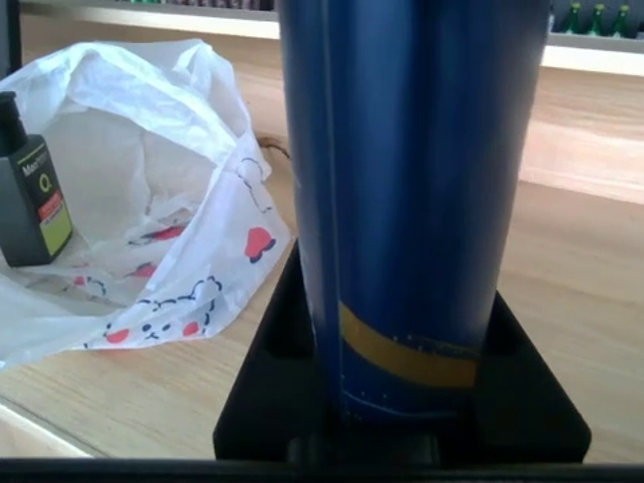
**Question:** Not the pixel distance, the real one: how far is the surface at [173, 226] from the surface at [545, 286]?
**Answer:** roughly 356 millimeters

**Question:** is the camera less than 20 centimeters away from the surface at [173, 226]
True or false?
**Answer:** false

